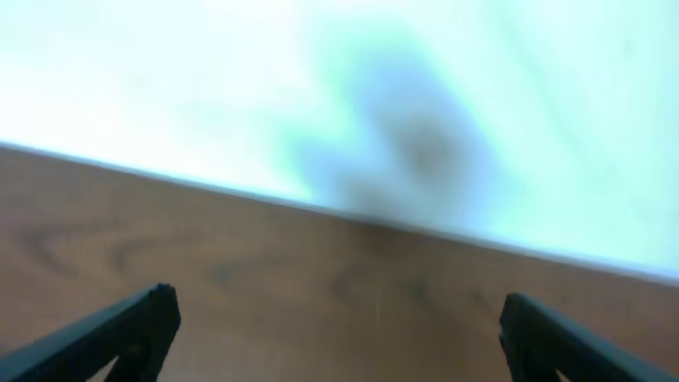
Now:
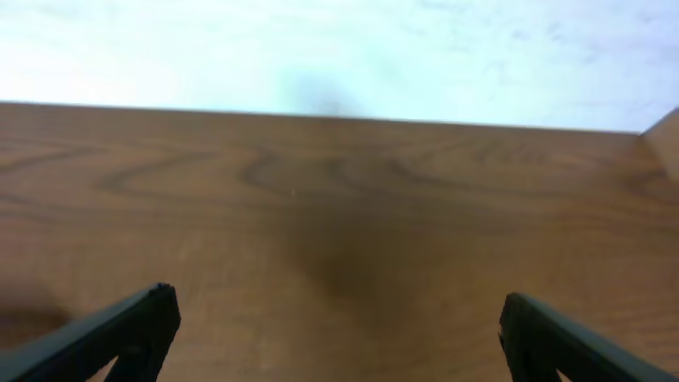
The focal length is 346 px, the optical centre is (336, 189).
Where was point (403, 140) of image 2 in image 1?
[487, 264]
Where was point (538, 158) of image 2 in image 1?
[622, 305]
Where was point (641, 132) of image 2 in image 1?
out of view
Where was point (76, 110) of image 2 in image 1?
[186, 187]
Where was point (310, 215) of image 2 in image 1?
[390, 341]
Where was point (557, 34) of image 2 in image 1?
out of view
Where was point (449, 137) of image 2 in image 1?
[533, 266]
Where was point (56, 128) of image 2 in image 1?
[168, 206]
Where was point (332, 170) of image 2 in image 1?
[415, 291]
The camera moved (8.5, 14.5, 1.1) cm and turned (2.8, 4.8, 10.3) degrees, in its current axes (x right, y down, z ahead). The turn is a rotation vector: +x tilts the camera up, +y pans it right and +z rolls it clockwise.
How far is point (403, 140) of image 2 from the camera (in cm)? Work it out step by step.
Match in image 1: (487, 264)
Lens distortion: small
Corrected for the turn = (487, 264) rotated by (-2.8, -4.8, -10.3) degrees = (467, 254)
Shift in y = 254 - 140 = 114 px
Pixels from centre = 254 - 189 = 65 px
Depth = (focal length * move down - pixels from centre * move ahead) / shift = (346 * 14.5 - 65 * 1.1) / 114 = (5017 - 71.5) / 114 = 4945.5 / 114 = 43.4 cm
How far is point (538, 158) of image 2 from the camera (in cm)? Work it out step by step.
Match in image 1: (622, 305)
Lens distortion: small
Corrected for the turn = (622, 305) rotated by (-2.8, -4.8, -10.3) degrees = (596, 268)
Shift in y = 268 - 158 = 110 px
Pixels from centre = 268 - 189 = 79 px
Depth = (focal length * move down - pixels from centre * move ahead) / shift = (346 * 14.5 - 79 * 1.1) / 110 = (5017 - 86.9) / 110 = 4930.1 / 110 = 44.8 cm
